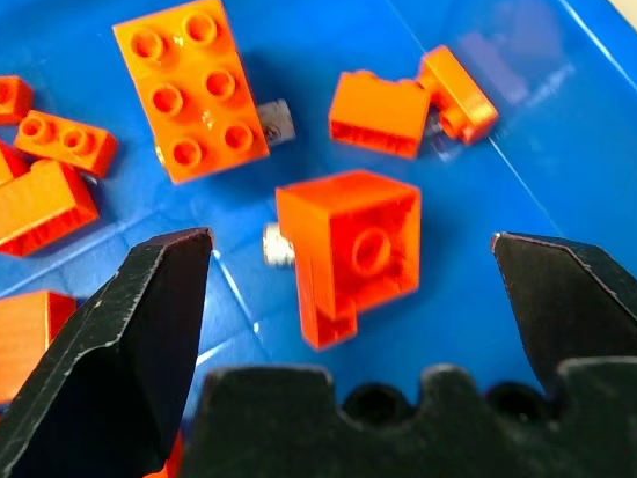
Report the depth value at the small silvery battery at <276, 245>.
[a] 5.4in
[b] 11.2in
[a] 5.4in
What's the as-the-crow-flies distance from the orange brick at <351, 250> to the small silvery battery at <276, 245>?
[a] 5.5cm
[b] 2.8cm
[b] 2.8cm
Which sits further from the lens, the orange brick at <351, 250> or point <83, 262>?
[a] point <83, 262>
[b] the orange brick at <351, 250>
[a] point <83, 262>
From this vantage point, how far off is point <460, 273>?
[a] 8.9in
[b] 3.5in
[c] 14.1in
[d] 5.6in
[d] 5.6in
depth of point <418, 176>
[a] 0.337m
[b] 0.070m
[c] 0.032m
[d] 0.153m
[d] 0.153m
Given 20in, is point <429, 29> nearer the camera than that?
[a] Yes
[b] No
[a] Yes
